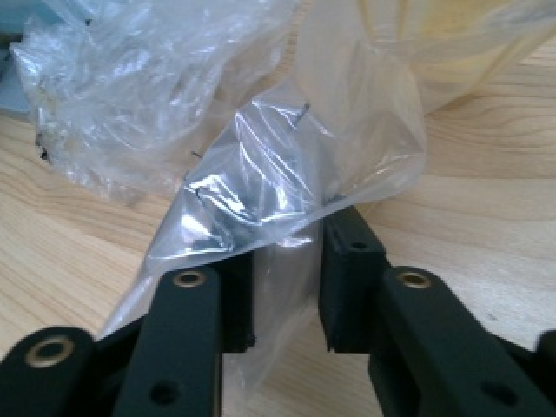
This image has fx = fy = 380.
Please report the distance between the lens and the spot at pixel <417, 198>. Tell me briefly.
Approximately 14 centimetres.
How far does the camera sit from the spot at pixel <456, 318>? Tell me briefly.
Depth: 6 centimetres.
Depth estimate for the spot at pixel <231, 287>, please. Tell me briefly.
About 8 centimetres.
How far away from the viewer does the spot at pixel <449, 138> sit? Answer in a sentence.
It's roughly 15 centimetres from the lens.
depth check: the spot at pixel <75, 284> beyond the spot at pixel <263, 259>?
Yes
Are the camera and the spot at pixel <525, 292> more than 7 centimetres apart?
Yes
